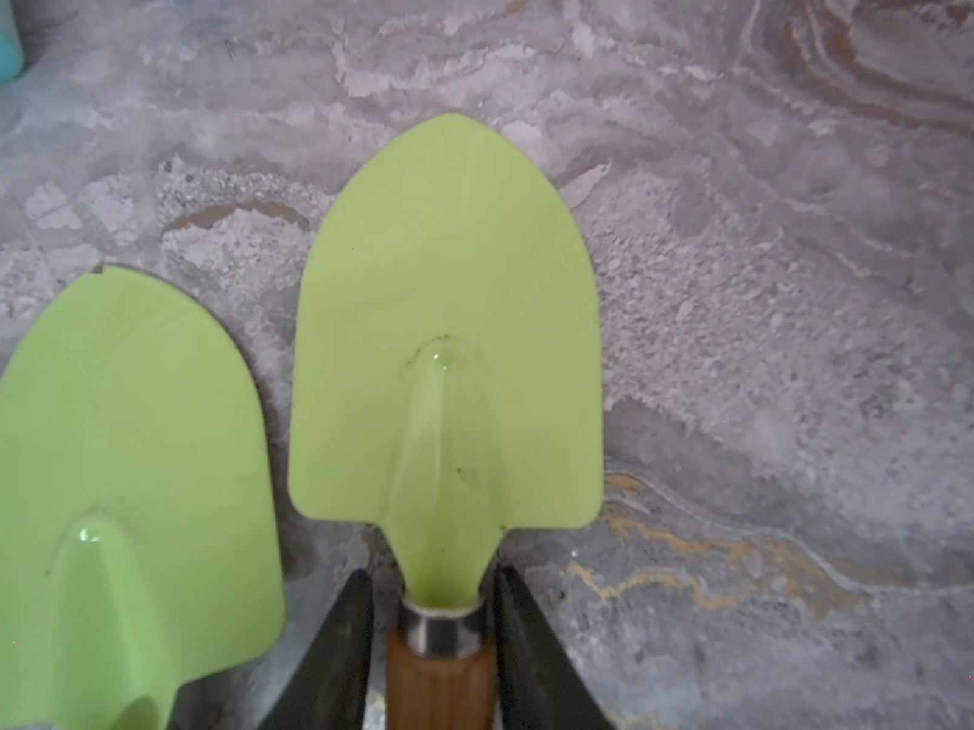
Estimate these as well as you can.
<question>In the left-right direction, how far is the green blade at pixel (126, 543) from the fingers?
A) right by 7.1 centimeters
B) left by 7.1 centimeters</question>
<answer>B</answer>
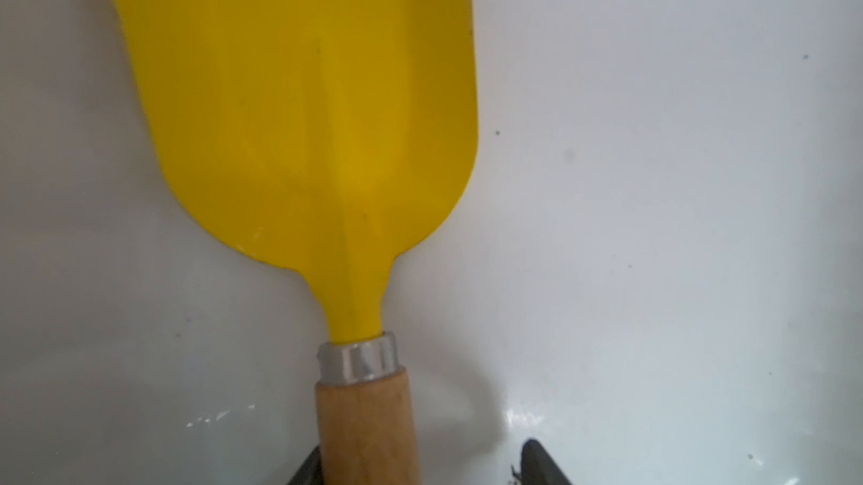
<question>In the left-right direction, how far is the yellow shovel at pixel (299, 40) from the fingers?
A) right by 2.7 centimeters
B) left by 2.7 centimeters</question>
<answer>B</answer>
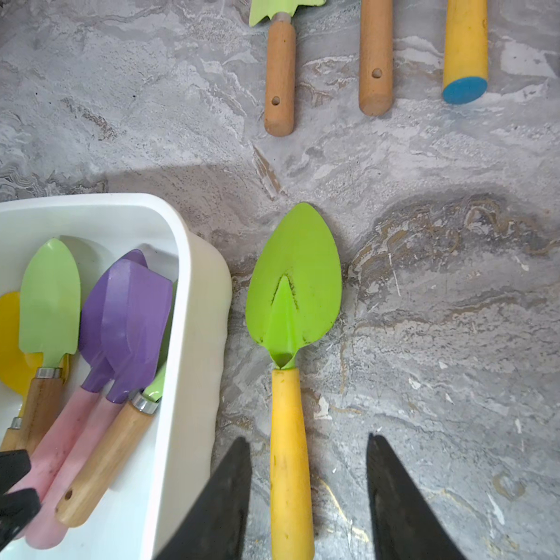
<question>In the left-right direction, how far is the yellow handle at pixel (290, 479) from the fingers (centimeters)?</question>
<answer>Left by 1.3 centimeters.</answer>
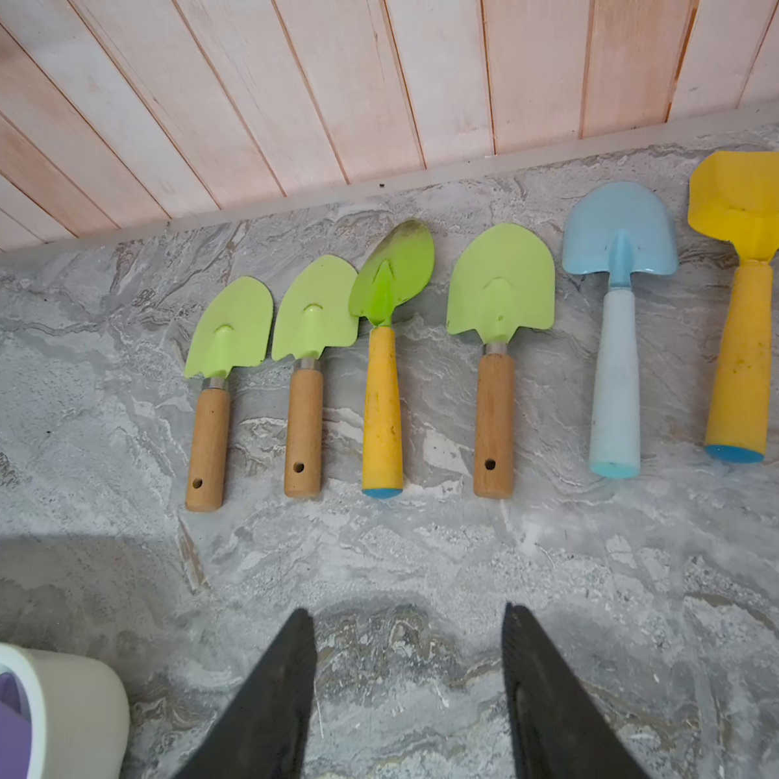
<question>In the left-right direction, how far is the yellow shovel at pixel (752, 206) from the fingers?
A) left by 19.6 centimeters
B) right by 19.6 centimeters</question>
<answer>B</answer>
